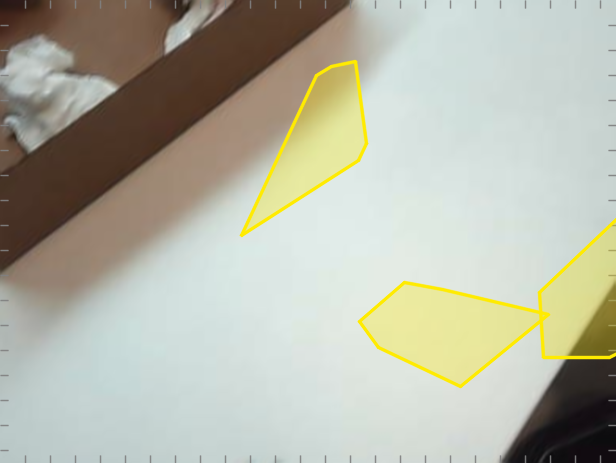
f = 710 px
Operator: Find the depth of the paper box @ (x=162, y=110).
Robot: roughly 28.5 cm
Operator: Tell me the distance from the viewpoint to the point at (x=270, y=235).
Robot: roughly 30.2 cm
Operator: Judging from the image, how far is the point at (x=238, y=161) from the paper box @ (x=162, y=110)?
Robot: roughly 4.1 cm
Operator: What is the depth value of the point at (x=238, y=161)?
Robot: roughly 31.0 cm
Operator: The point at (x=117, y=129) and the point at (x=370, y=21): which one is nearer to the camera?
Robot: the point at (x=117, y=129)
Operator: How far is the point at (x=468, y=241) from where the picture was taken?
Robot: roughly 30.2 cm
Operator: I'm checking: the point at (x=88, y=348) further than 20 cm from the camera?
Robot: yes
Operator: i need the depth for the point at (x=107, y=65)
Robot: roughly 31.8 cm
